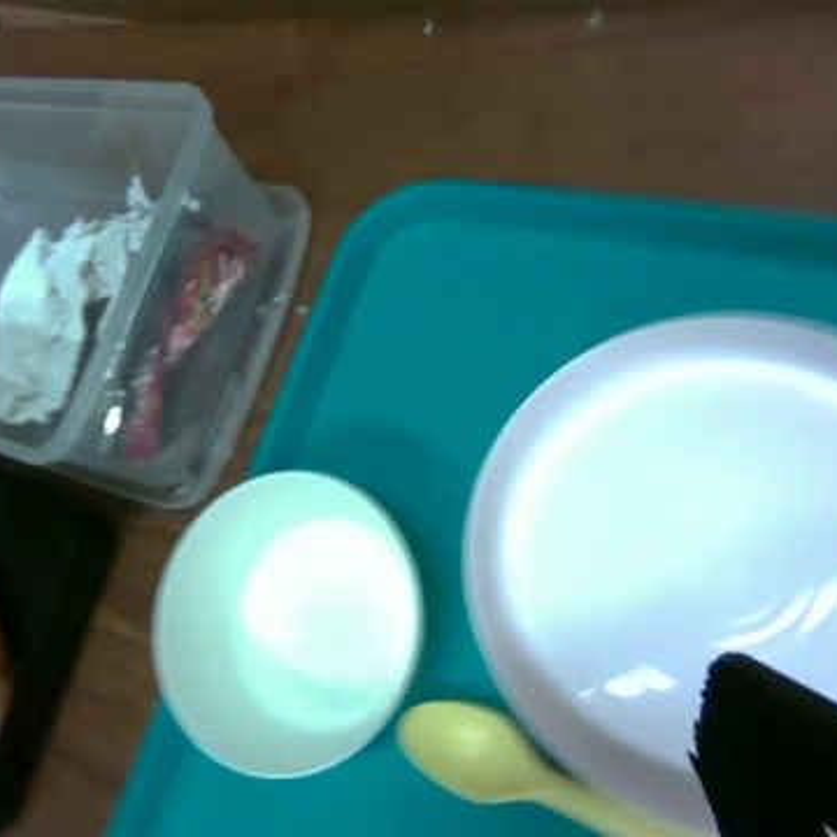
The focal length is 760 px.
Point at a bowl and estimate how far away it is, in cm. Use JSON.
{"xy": [289, 594], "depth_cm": 34.2}
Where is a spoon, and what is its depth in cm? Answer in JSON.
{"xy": [466, 745], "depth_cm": 28.9}
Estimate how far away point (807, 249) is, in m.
0.312
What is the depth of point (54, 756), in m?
0.380
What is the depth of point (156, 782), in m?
0.346
